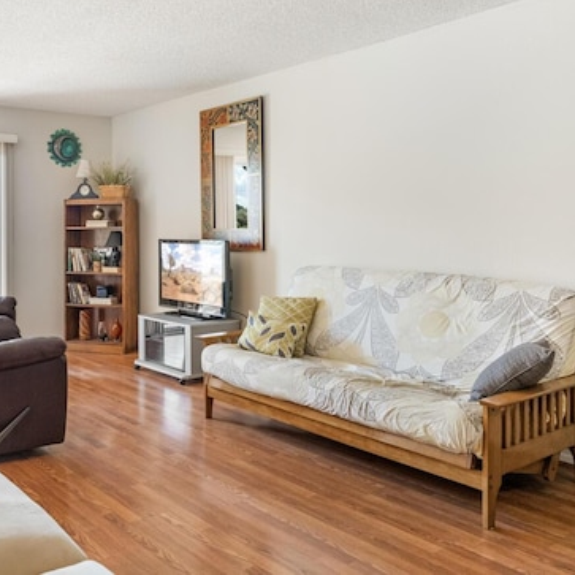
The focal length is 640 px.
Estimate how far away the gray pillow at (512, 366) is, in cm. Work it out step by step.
Edge pixels: (473, 381), (553, 362)
True span: about 34.8 cm
Apparent span = sqrt((553 - 473)^2 + (381 - 362)^2) = 82 px
Depth = focal length * true span / apparent span = 640 * 34.8 / 82 = 271.6 cm
